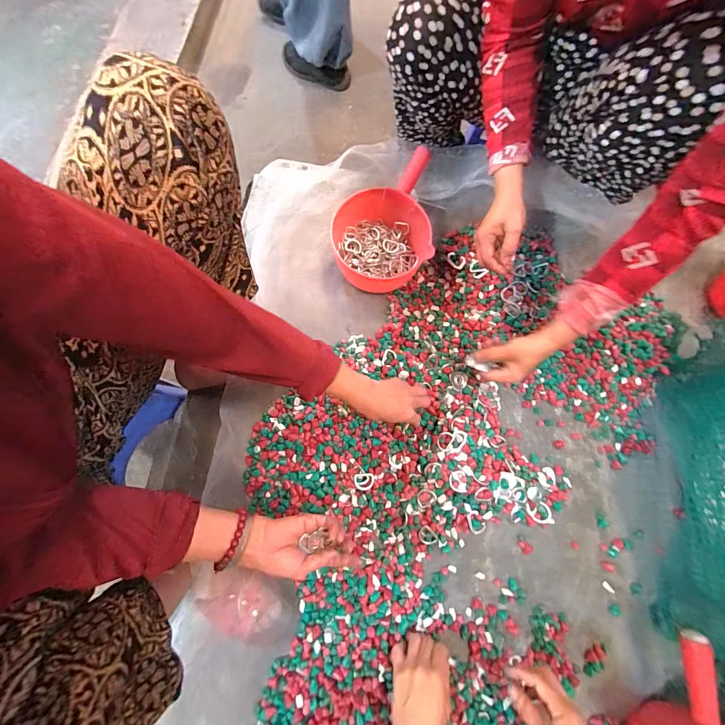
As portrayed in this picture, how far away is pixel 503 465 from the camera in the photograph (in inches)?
21.63

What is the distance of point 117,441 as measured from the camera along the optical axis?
1.411 ft

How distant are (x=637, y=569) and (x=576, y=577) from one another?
104 millimetres

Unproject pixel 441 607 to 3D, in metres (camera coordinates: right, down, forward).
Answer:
(0.128, 0.397, 0.513)

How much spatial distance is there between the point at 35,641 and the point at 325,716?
1.438 feet

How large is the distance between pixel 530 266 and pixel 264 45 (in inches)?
45.54

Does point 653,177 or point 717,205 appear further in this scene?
point 653,177

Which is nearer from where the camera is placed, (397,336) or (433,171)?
(397,336)

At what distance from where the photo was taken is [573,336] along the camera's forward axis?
47.0cm

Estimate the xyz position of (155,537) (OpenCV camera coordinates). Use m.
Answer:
(-0.209, 0.176, 0.318)

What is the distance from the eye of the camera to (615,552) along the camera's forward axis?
52.9 cm

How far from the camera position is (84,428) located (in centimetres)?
36.2

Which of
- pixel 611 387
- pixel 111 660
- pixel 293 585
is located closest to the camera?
pixel 111 660

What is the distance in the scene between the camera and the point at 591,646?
0.498 metres

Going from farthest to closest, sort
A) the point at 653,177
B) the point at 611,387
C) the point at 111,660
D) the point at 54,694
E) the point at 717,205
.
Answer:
the point at 611,387 > the point at 653,177 > the point at 717,205 > the point at 111,660 > the point at 54,694

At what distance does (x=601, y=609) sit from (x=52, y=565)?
2.389ft

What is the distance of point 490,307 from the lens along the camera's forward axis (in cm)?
61.6

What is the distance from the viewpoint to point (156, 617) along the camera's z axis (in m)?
0.325

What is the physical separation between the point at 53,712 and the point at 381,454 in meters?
0.432

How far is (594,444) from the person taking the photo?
58.8cm

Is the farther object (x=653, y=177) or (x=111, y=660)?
(x=653, y=177)

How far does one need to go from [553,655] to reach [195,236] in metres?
0.763

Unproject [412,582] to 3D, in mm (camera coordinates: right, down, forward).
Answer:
(82, 363, 520)
